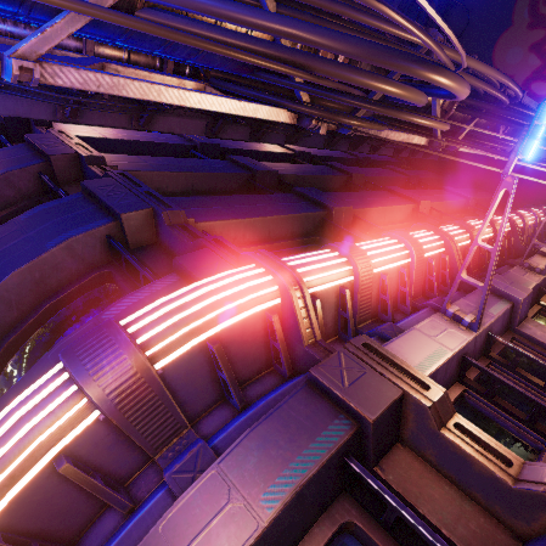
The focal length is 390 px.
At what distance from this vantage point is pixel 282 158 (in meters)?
16.4

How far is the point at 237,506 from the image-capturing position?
3.02 meters

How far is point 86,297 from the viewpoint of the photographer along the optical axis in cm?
595

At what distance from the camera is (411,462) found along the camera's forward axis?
11.7 ft

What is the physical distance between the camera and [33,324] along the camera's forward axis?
5.70 metres

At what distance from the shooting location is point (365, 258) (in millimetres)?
5890

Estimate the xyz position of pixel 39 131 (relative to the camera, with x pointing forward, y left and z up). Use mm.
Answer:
(9549, 5466, 3321)

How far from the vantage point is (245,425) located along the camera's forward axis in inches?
154

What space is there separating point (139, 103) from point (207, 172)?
2541mm

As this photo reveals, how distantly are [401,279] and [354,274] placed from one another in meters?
1.53

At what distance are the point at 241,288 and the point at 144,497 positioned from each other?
2228 mm

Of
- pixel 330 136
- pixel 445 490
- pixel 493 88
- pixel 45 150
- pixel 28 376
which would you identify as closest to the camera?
pixel 445 490

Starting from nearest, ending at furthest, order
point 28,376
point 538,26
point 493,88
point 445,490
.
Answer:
1. point 445,490
2. point 28,376
3. point 493,88
4. point 538,26

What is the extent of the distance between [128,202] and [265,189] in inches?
207

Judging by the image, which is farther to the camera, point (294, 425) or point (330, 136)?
point (330, 136)

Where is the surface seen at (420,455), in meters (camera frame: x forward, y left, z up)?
(3.62, -1.41, -1.74)

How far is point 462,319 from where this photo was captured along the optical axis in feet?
19.2

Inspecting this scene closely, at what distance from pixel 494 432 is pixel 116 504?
452 centimetres

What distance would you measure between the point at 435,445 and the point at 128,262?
4684 mm

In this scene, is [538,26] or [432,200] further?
[538,26]

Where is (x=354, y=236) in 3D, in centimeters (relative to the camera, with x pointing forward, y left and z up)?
(917, -197, 86)

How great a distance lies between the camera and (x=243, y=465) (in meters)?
3.22
